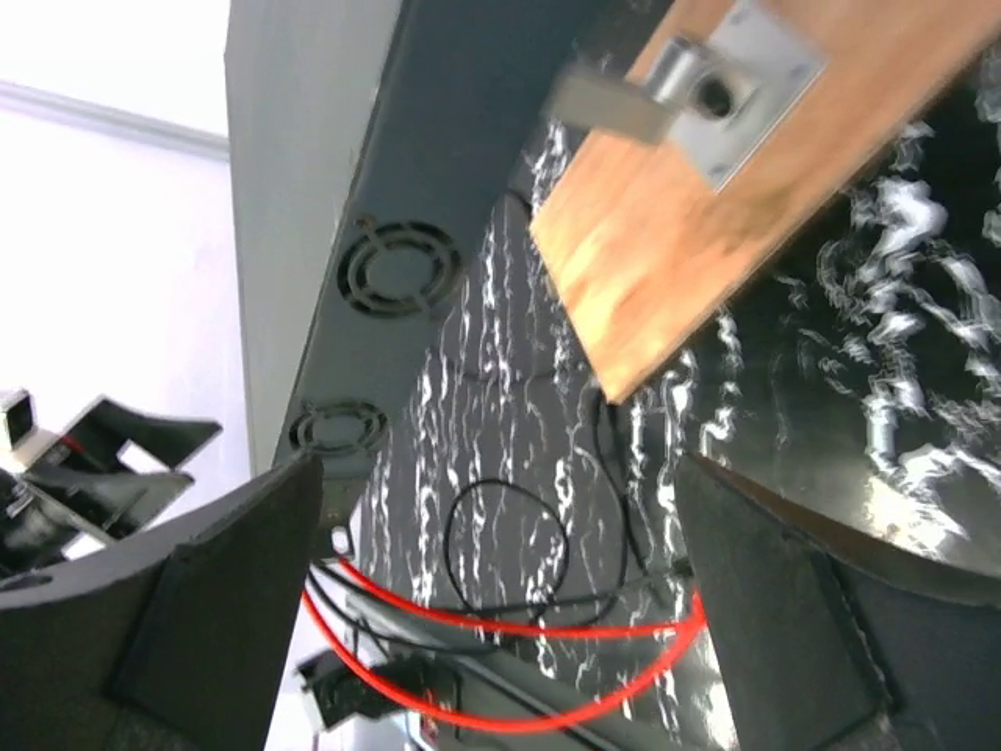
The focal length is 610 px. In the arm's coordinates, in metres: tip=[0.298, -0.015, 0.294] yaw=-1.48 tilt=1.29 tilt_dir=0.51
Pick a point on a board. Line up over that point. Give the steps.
Board: at (735, 204)
Spot straight below the gripper: (960, 479)
Error right in the image ≈ -0.103 m
Error up in the image ≈ 0.192 m
Image right, in the arm's axes = (cos(yaw), sin(yaw)) = (cos(-1.48), sin(-1.48)) = (0.091, -0.996)
Image up, in the arm's axes = (-sin(yaw), cos(yaw)) = (0.996, 0.091)
Move = error right × image right + error up × image up = -0.103 × (0.091, -0.996) + 0.192 × (0.996, 0.091) = (0.182, 0.120) m
New position = tip + move = (0.298, -0.015) + (0.182, 0.120) = (0.480, 0.105) m
Distance to move = √(0.182² + 0.120²) = 0.218 m
Lined up before the move (within 0.02 m)? 0.218 ≥ 0.02, so no
